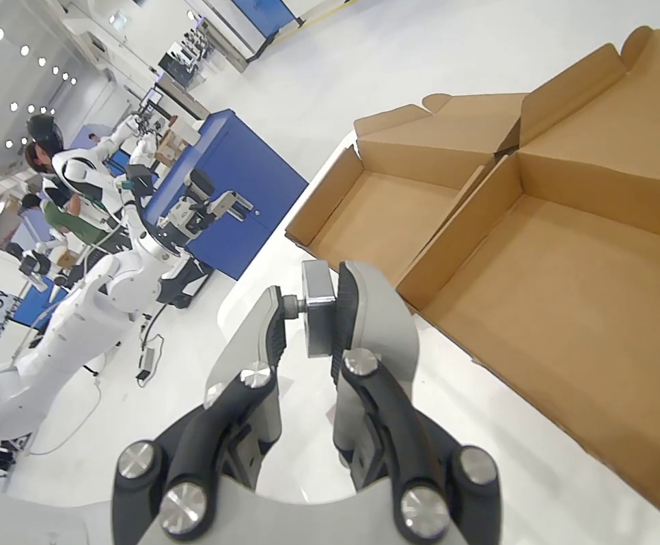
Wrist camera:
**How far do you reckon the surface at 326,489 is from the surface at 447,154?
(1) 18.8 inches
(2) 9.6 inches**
1

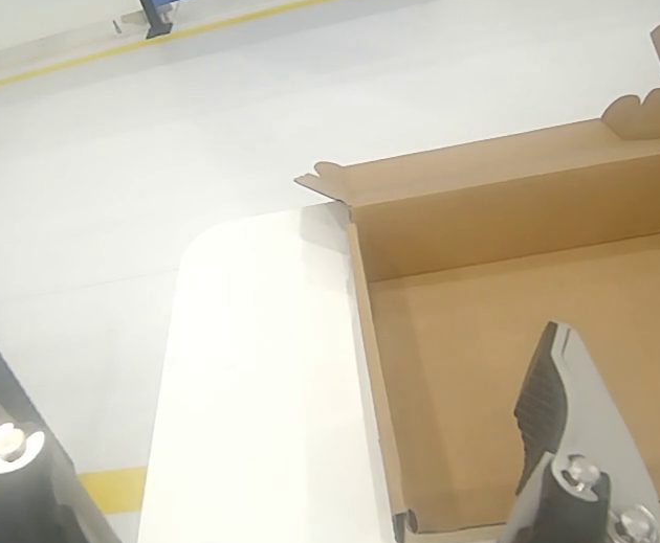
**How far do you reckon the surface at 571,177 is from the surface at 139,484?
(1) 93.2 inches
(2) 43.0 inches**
2

